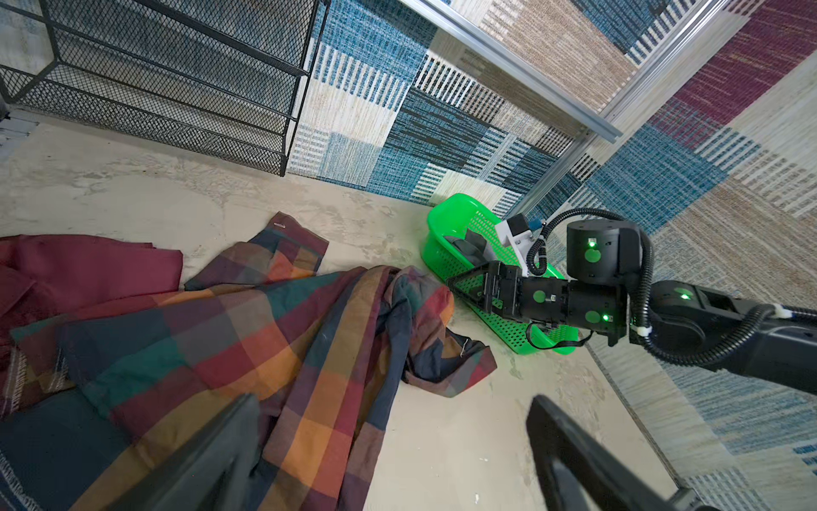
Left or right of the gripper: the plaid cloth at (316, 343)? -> It's left for the plaid cloth at (316, 343).
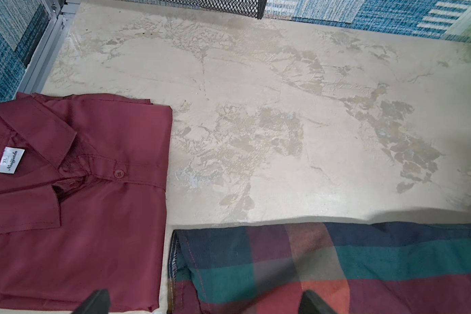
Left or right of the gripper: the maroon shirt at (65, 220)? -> It's left for the maroon shirt at (65, 220).
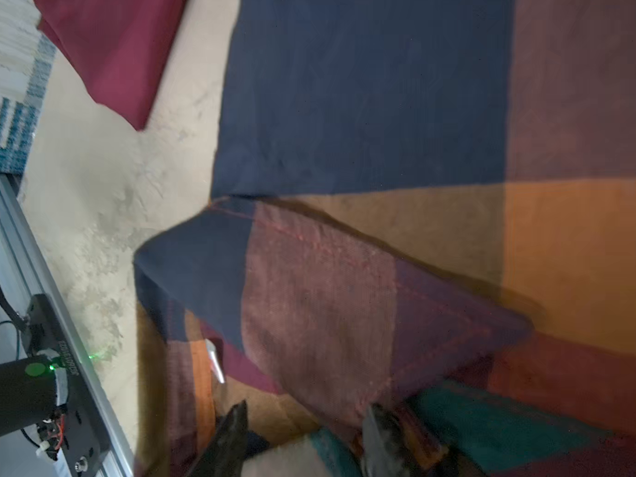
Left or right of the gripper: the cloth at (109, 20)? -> It's left for the cloth at (109, 20).
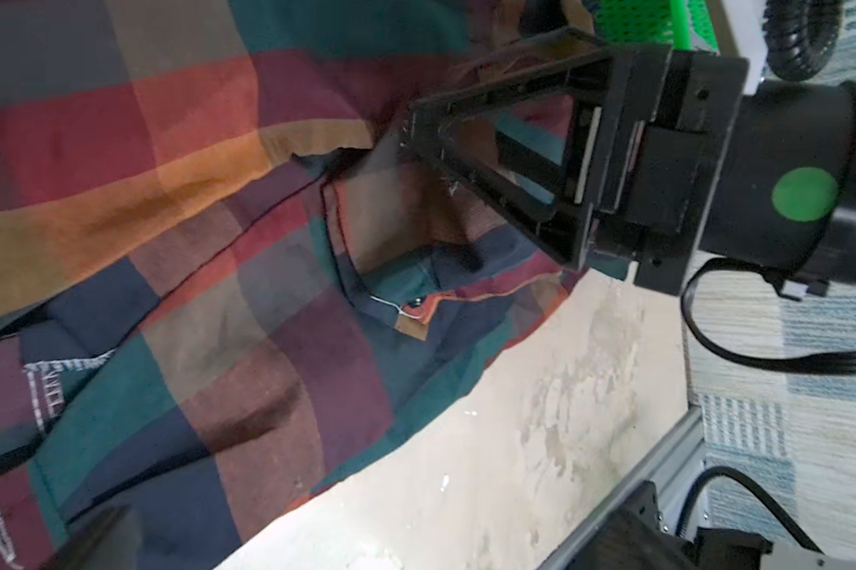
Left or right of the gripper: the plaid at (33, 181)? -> It's left for the plaid at (33, 181).
